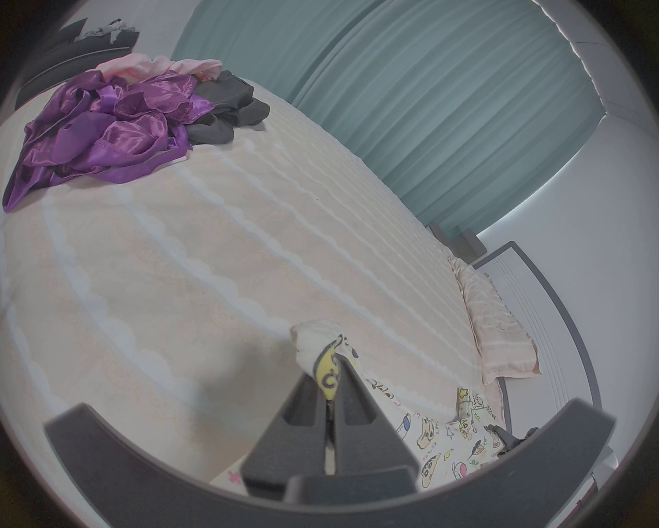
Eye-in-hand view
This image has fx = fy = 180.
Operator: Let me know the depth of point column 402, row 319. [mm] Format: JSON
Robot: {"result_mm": 272}
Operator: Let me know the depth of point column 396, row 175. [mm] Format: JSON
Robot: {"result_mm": 1149}
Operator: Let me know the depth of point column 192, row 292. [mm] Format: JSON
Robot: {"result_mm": 113}
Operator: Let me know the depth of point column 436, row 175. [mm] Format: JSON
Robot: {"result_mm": 1083}
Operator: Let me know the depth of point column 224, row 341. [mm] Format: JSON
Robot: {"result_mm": 110}
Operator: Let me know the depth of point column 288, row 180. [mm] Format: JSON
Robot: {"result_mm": 289}
